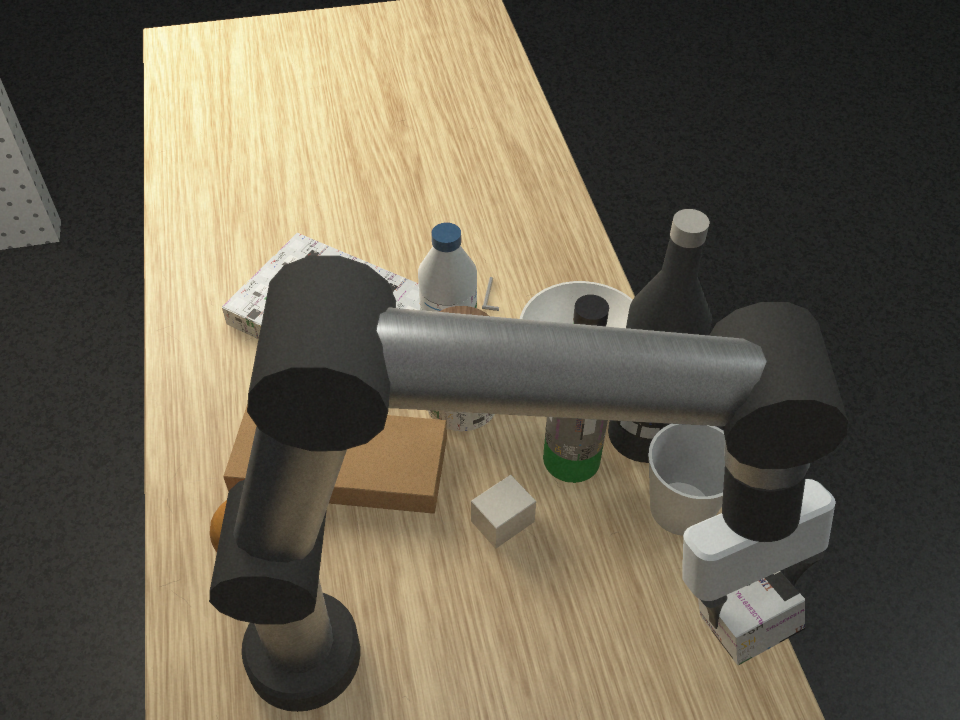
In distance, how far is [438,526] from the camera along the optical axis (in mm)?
975

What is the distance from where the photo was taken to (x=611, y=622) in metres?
0.910

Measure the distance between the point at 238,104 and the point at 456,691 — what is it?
0.929 meters

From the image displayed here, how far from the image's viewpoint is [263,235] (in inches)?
49.09

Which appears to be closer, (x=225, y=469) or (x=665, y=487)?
(x=665, y=487)

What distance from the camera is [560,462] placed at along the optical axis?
38.90 inches

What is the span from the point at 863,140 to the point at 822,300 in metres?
0.670

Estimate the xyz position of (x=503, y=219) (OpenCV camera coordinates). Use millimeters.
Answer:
(30, -181, 1269)

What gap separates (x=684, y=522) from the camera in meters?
0.942

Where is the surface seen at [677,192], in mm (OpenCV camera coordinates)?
(524, -444, 2605)

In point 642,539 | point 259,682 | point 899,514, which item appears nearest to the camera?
point 259,682

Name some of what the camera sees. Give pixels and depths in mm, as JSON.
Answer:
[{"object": "block", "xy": [503, 511], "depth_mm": 941}, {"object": "cup", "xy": [688, 473], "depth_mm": 994}]

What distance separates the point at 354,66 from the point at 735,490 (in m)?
1.024

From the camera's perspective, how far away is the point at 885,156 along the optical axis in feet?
8.882

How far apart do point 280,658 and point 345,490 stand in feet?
0.635

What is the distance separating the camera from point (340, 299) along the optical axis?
0.543m

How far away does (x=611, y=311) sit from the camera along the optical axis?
3.733ft
